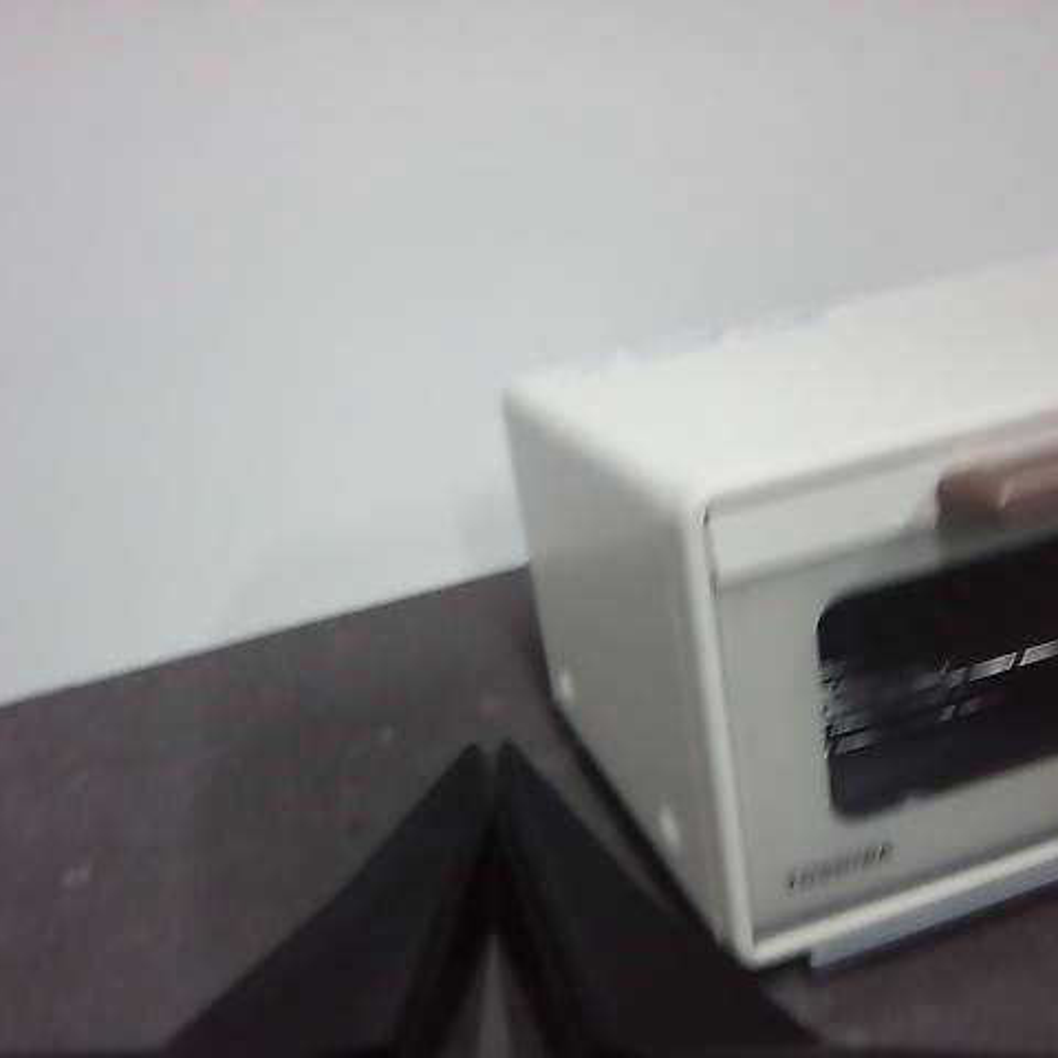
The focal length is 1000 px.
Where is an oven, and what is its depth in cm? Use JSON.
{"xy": [653, 598], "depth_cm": 32.7}
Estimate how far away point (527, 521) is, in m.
0.483
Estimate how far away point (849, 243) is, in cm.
75.0
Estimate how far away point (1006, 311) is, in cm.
42.0
